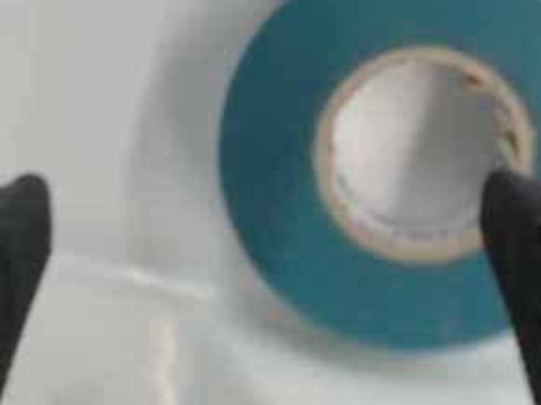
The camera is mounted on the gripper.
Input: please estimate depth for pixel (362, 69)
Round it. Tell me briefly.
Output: Around 8 inches.
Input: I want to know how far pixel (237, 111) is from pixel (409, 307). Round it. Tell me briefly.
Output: About 2 inches, straight-line.
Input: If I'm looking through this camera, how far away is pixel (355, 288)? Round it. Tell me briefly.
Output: Somewhere near 8 inches.
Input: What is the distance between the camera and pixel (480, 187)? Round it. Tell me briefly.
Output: Around 9 inches.
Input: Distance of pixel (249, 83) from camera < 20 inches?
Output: yes
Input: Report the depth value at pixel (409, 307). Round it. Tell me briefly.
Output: 8 inches, roughly.
